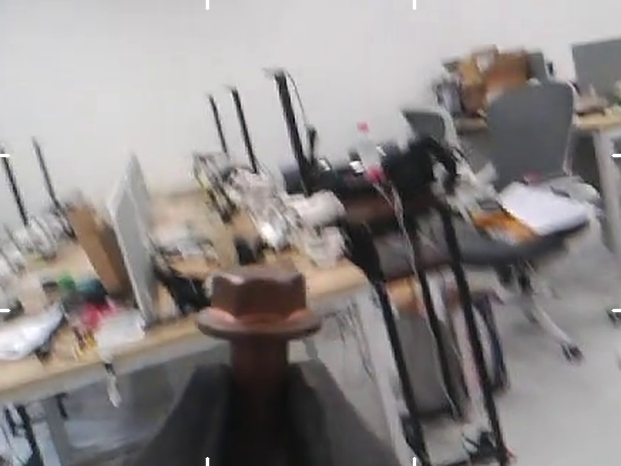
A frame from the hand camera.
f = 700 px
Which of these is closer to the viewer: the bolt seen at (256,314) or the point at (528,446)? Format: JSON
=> {"result": "bolt seen at (256,314)"}
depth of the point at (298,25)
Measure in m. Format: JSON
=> {"result_m": 4.65}
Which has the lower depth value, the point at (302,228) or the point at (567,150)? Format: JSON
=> {"result": "point at (302,228)"}
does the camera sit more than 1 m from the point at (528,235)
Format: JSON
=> {"result": true}
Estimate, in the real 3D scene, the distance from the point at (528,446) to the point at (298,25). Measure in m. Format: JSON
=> {"result_m": 3.23}
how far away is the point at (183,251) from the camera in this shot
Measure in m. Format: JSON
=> {"result_m": 2.52}
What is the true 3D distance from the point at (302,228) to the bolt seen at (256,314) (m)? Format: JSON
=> {"result_m": 1.92}
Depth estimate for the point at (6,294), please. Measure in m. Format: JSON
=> {"result_m": 2.42}
